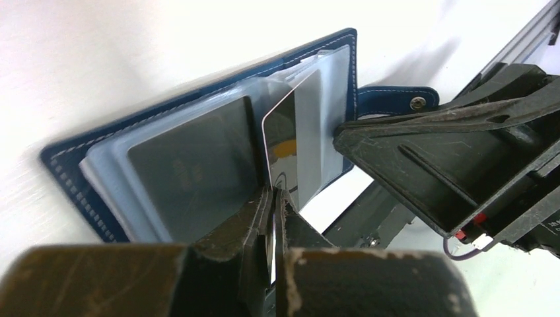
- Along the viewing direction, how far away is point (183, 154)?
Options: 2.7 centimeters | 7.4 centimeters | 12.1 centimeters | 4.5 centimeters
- 12.1 centimeters
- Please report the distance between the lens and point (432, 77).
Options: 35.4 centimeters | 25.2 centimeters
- 25.2 centimeters
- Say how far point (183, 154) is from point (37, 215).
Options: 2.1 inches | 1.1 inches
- 2.1 inches
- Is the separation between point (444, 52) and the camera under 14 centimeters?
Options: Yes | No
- No
